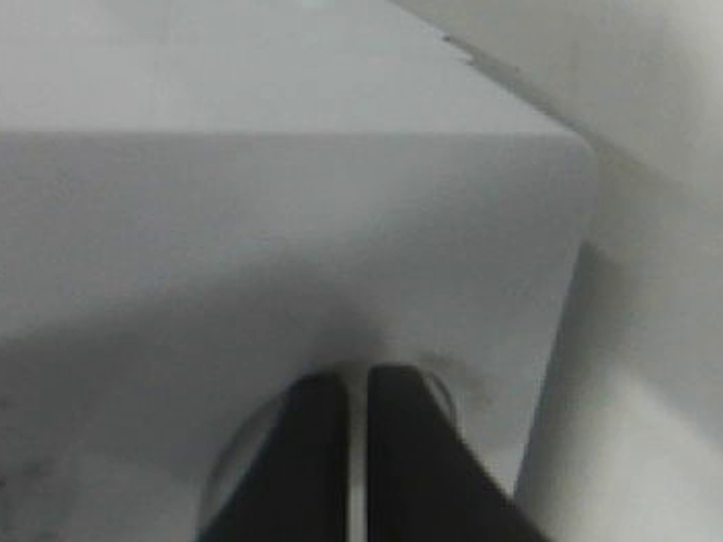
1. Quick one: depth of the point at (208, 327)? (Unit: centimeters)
Around 11.0cm.
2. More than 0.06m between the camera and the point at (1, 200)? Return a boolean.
true
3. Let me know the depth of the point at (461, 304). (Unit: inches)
I'd say 4.9in.
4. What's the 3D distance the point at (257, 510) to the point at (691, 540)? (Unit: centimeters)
Approximately 7.5cm.
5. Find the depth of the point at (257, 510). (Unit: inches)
The point at (257, 510) sits about 3.5in away.
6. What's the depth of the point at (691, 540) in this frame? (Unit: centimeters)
About 14.0cm.
